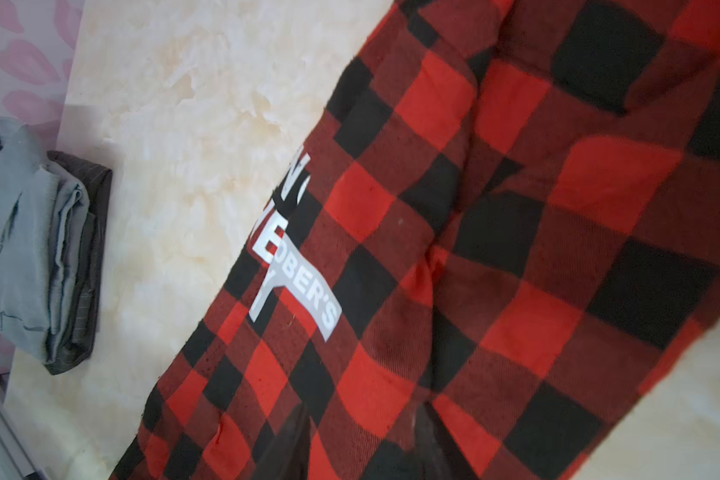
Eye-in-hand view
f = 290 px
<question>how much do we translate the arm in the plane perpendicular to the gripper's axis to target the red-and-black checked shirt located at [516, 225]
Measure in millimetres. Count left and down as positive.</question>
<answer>(-82, -33)</answer>
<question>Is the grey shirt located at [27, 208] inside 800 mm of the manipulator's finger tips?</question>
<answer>yes</answer>
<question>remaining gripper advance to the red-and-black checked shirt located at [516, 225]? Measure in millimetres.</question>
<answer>76</answer>
